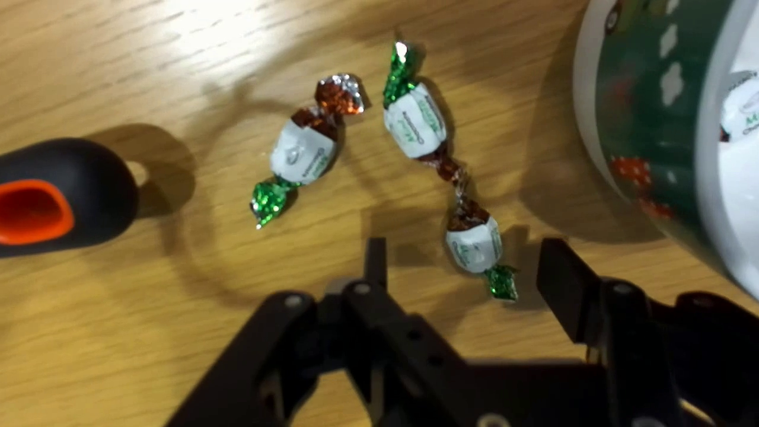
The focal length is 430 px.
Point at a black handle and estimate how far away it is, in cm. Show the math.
Position in the image: (65, 196)
Edges: (58, 139), (72, 248)
Apparent size = √((72 − 58)² + (248 − 139)²) = 110 px
True size ≈ 3.5 cm
Distance from the camera = focal length × true size / apparent size = 430 × 3.5 / 110 = 13.7 cm
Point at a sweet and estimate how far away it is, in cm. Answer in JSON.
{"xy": [743, 110], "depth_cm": 14.8}
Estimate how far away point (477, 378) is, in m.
0.080
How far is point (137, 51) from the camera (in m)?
0.154
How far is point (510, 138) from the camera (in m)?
0.167
